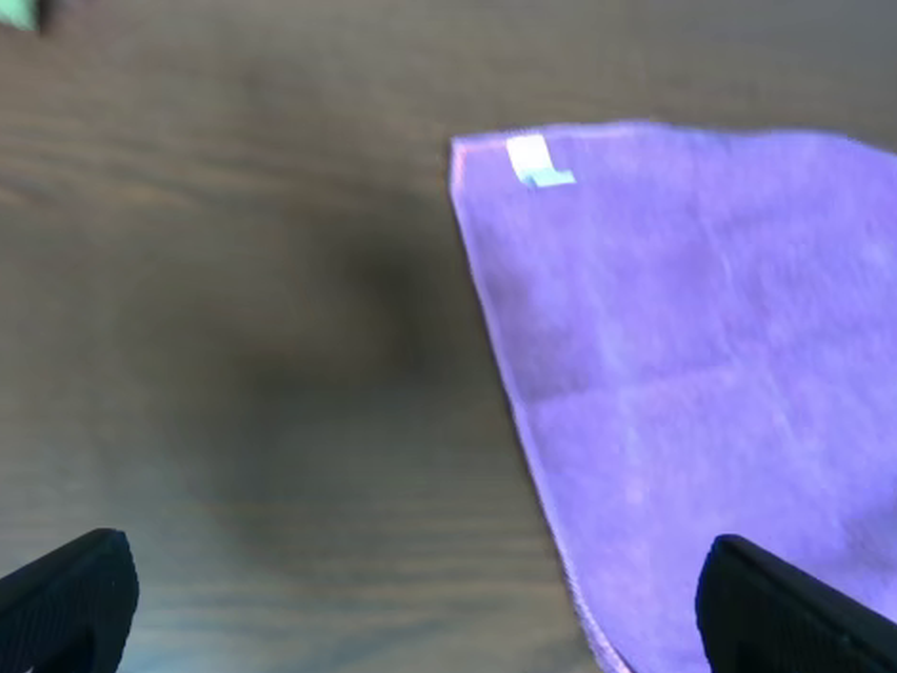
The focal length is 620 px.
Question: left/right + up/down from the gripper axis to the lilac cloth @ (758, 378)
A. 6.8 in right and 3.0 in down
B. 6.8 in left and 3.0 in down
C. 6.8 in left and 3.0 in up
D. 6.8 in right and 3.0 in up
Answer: A

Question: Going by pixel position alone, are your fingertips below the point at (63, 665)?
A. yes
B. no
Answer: B

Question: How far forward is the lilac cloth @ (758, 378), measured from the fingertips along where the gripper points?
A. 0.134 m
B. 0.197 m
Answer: B

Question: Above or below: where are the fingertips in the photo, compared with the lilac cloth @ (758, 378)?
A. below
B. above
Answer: A

